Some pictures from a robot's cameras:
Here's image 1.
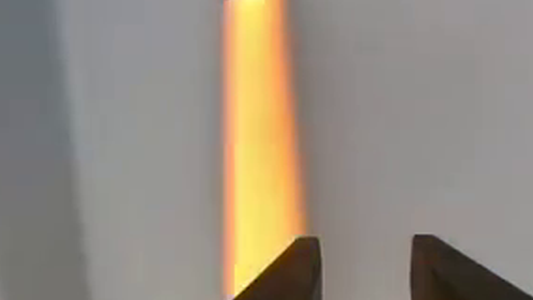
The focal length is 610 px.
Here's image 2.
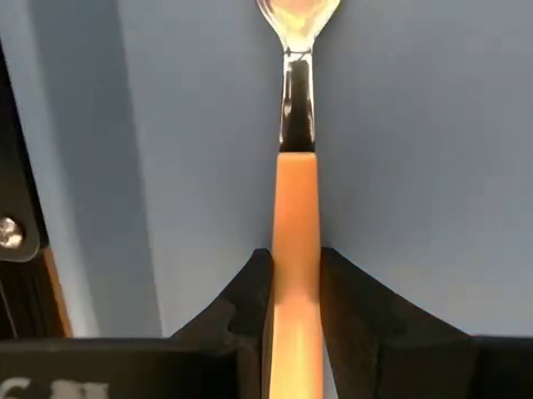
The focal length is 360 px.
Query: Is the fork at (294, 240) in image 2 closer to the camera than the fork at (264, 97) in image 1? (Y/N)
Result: Y
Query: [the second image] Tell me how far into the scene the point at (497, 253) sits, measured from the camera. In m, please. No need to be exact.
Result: 0.09 m
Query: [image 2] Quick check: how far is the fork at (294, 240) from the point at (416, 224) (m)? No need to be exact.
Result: 0.03 m
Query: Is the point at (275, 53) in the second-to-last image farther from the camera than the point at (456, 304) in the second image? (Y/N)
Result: Y
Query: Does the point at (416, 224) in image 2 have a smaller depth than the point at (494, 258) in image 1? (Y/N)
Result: Y
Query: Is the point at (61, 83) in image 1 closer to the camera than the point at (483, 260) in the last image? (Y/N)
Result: N
